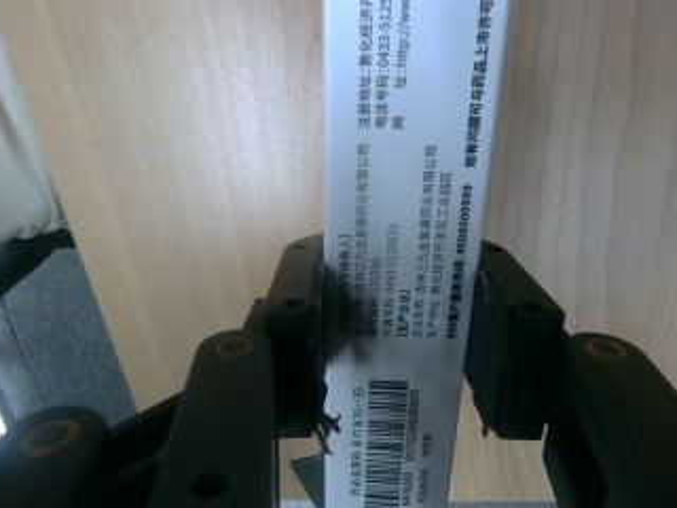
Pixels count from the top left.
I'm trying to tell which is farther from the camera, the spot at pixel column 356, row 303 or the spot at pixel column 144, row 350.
the spot at pixel column 144, row 350

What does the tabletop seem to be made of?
Wood or wood-look laminate

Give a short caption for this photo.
Black gripper holding a white medicine box

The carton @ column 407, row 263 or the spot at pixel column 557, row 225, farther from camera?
the spot at pixel column 557, row 225

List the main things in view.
Printed box, black gripper, table, grey floor

